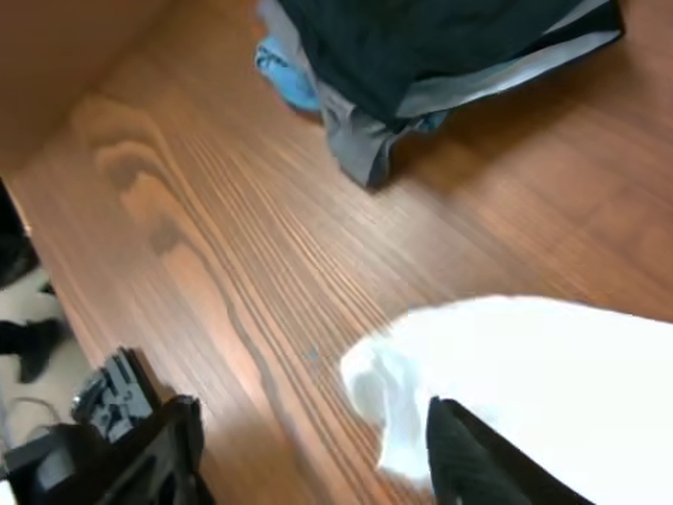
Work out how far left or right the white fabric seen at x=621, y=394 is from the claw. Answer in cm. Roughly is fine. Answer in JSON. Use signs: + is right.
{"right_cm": 22}

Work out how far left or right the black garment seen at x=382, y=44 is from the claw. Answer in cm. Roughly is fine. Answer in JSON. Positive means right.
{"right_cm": 5}

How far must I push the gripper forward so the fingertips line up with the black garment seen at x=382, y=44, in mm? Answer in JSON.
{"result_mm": 330}

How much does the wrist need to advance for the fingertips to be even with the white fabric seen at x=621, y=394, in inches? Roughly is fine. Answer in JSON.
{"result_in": 7}

